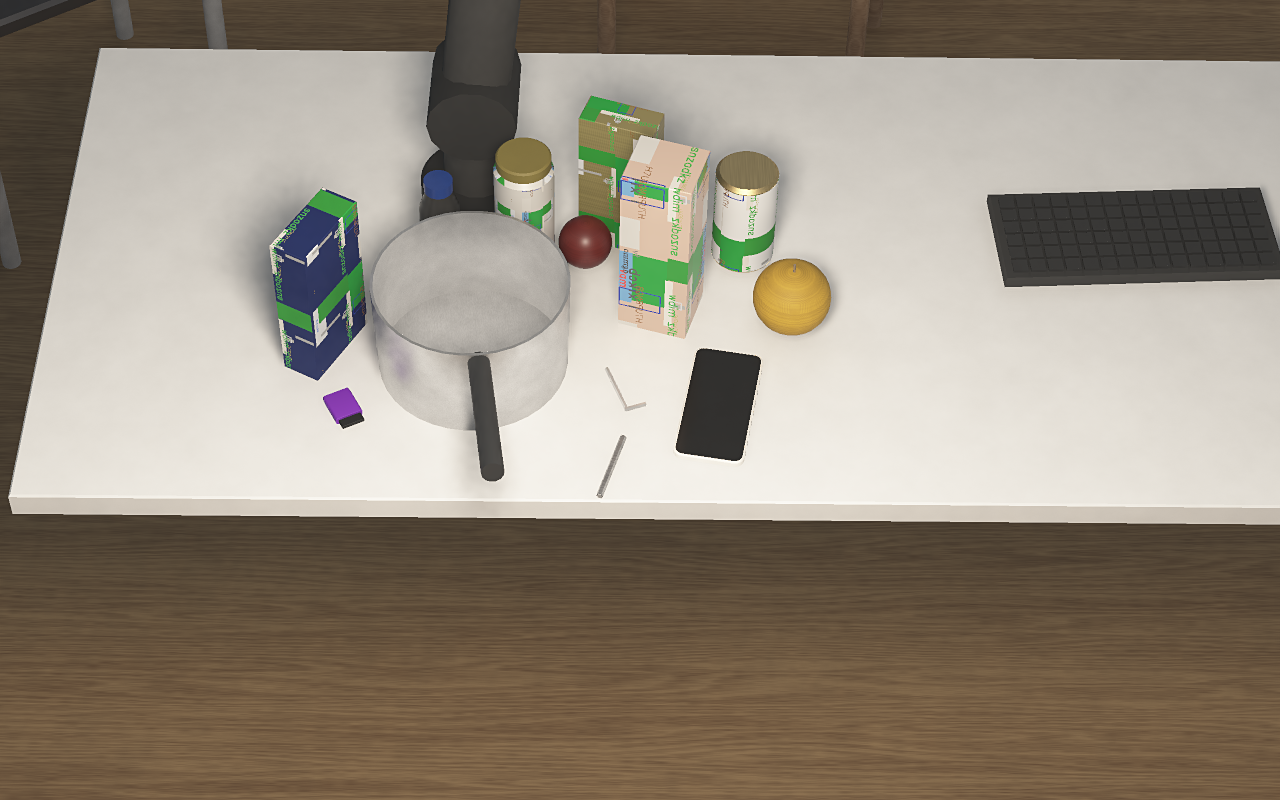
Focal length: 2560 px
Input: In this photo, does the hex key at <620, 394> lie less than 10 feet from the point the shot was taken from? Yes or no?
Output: Yes
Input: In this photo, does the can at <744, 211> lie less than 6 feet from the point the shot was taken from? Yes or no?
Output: No
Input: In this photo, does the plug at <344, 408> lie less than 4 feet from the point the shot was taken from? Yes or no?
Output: No
